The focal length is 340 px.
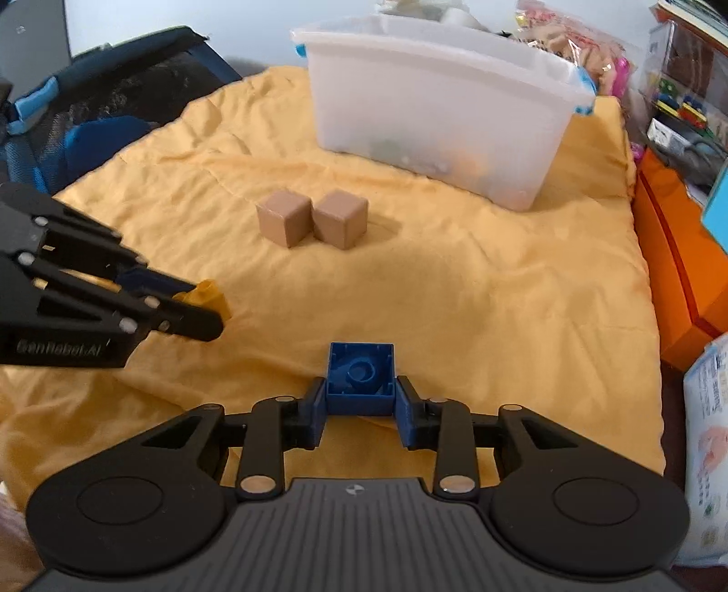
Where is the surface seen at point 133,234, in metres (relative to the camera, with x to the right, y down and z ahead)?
(-0.189, -0.059, 0.233)

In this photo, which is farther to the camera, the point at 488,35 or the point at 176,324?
the point at 488,35

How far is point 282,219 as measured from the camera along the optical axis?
0.215 meters

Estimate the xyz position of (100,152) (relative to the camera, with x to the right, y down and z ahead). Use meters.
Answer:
(-0.579, -0.341, 0.532)

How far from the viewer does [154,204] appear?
259 millimetres

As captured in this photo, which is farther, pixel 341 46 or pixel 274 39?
pixel 274 39

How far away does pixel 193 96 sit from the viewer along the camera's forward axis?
83.1 centimetres

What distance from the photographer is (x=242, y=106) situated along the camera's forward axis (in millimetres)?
394

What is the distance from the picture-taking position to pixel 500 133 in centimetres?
23.4

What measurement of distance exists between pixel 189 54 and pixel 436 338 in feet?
2.808

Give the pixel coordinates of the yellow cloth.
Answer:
[478,295]

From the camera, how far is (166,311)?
0.118 meters

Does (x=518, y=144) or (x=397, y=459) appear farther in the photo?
(x=518, y=144)

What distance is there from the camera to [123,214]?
24.8 centimetres

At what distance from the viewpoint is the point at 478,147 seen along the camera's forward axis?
0.255m

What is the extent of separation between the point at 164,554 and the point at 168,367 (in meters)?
0.155

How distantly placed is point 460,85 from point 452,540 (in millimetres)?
277

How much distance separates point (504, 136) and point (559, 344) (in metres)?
0.169
